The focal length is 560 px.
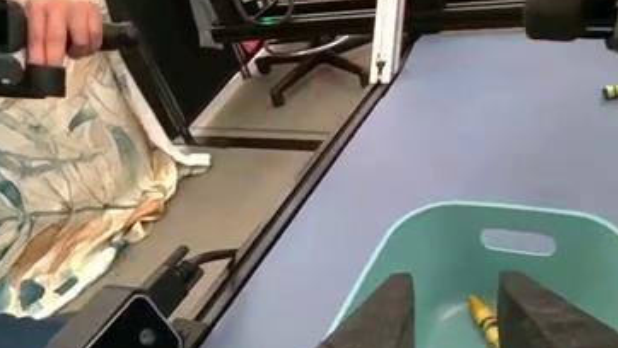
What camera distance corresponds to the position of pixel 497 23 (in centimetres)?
51.7

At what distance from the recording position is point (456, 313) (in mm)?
260

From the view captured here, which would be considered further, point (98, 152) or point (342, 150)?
point (98, 152)

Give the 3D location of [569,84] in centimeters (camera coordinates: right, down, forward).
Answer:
(19.9, -7.0, 40.6)

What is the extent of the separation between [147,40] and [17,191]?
28.61 inches

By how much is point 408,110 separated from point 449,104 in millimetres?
34

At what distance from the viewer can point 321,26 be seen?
0.623 m

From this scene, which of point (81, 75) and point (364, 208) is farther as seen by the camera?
point (81, 75)

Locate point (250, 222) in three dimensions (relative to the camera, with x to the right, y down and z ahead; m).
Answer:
(-0.174, 0.153, 1.768)

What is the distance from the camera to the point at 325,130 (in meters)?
2.054

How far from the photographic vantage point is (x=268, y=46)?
2.820m

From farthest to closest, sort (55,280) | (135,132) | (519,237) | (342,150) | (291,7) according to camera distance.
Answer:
(135,132), (55,280), (291,7), (342,150), (519,237)

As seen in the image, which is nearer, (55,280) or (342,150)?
(342,150)

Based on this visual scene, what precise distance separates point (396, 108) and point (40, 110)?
1.628 meters

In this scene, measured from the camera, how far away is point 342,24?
605 millimetres

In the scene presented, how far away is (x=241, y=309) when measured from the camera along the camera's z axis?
323 millimetres

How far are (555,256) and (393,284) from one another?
0.529ft

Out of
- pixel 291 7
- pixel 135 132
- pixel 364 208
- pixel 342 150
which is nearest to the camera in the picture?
pixel 364 208

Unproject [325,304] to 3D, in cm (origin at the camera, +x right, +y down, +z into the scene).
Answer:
(0.9, 7.2, 30.4)

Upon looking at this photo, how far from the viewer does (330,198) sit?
38.2cm

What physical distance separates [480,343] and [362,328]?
18.8cm

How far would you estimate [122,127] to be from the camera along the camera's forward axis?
6.695 feet

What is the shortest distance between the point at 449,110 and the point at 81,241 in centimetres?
176.1
